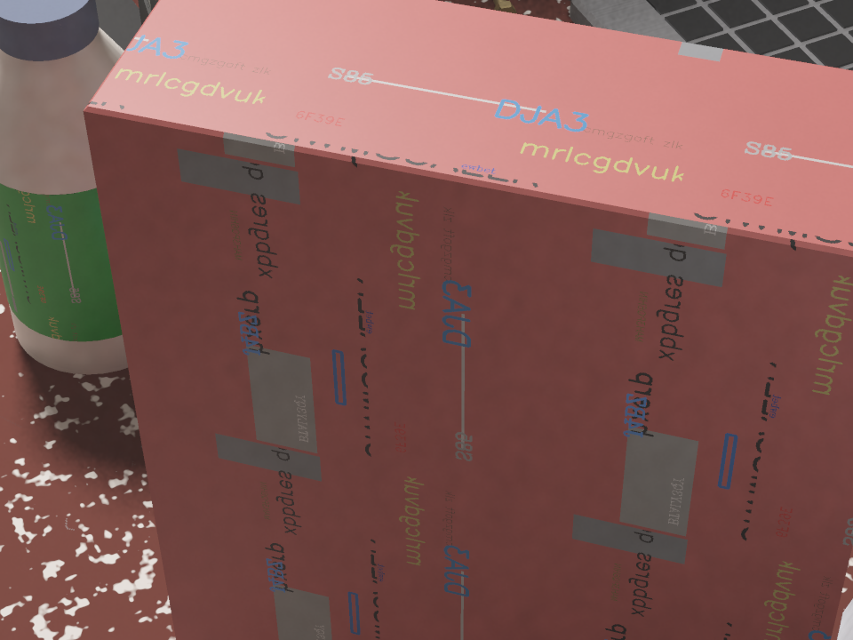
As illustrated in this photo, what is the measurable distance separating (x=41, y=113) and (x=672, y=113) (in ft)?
0.77

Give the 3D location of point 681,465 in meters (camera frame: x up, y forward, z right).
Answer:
(-0.030, 0.392, 0.052)

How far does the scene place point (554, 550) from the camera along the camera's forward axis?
42.3 centimetres

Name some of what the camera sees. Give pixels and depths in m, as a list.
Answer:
- bottle (55, 186): 0.552 m

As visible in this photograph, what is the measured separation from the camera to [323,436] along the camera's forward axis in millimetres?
419

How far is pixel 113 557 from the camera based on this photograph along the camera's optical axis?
55.6cm

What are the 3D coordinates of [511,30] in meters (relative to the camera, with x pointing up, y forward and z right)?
(0.059, 0.388, 0.017)

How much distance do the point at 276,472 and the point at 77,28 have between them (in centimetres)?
16.7

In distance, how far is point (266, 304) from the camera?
1.297ft

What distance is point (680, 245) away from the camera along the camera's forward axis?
35.0 cm

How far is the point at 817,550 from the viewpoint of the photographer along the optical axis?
397 millimetres

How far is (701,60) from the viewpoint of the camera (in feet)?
1.25

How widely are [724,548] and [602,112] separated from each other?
10.0 cm

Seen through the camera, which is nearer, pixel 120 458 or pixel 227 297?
pixel 227 297

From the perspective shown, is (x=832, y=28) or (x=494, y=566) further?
(x=832, y=28)

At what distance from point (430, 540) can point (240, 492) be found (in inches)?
1.82

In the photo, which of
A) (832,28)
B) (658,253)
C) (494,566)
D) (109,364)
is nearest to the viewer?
(658,253)

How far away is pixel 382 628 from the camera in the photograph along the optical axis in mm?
464
